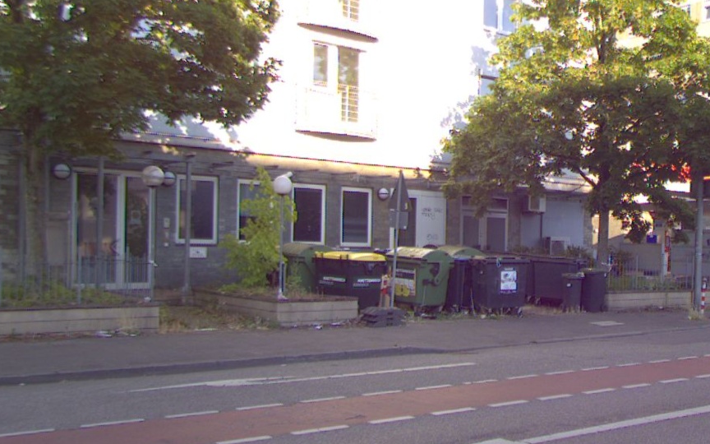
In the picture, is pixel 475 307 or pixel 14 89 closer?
pixel 14 89

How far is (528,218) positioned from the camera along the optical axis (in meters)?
27.1

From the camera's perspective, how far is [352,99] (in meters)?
25.5

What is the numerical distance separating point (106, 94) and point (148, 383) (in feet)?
16.0

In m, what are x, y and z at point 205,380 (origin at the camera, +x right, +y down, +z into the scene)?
(-1.76, 1.87, 10.43)

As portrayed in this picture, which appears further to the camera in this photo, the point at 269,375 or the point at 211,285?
the point at 211,285

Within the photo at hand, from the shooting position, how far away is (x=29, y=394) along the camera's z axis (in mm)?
9658

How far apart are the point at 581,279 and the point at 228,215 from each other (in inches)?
355

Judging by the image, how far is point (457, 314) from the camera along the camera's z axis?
1790 centimetres

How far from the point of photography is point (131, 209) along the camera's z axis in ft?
67.3

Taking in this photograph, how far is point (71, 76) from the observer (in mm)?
12771

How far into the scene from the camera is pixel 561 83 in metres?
18.3

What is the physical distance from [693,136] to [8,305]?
1428 centimetres

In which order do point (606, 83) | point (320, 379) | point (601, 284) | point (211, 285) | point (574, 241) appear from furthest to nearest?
point (574, 241) > point (211, 285) > point (601, 284) > point (606, 83) > point (320, 379)

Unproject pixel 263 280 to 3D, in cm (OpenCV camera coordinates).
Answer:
(-188, 122, 1809)

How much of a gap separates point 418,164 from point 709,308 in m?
9.37

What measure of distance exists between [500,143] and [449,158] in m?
1.78

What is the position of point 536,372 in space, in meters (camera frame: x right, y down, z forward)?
(2.35, 1.88, 10.36)

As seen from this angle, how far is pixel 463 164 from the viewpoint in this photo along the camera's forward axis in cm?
2069

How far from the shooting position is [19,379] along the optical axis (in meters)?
10.8

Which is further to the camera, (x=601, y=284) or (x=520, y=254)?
(x=520, y=254)

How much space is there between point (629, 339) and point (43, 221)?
452 inches

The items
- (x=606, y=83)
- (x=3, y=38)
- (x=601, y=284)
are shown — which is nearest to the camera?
(x=3, y=38)
